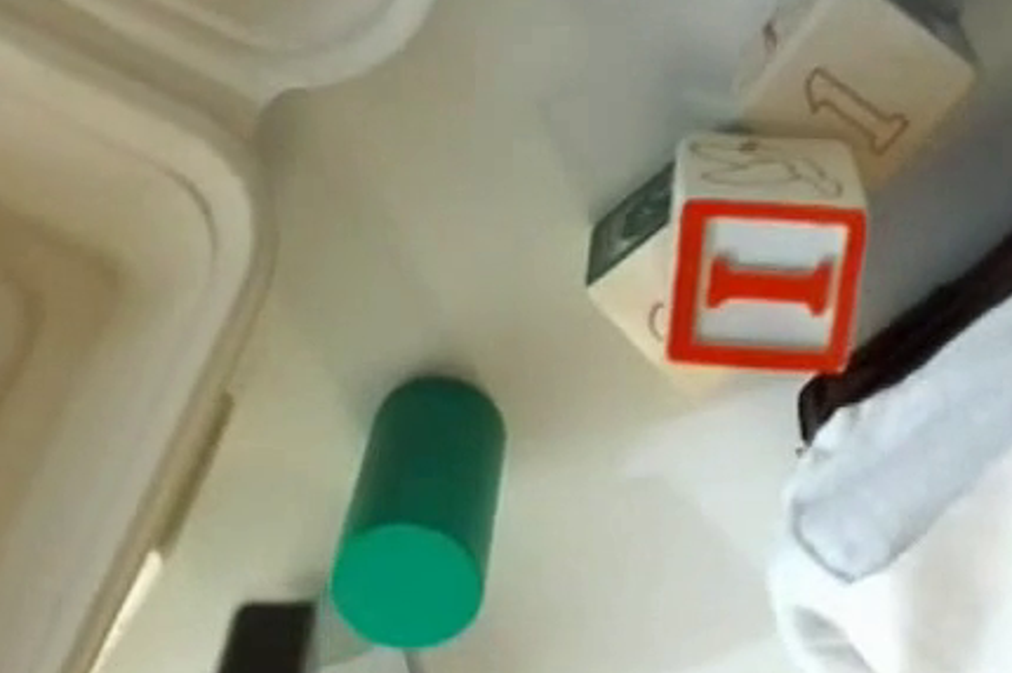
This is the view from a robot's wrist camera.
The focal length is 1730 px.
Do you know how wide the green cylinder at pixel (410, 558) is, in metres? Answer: Roughly 0.027 metres.
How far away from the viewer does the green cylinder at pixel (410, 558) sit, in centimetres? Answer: Roughly 31.3 centimetres.
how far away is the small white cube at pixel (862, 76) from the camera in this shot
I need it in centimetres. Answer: Roughly 29.0 centimetres.
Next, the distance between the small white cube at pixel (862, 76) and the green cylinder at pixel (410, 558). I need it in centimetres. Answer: Roughly 11.4 centimetres.
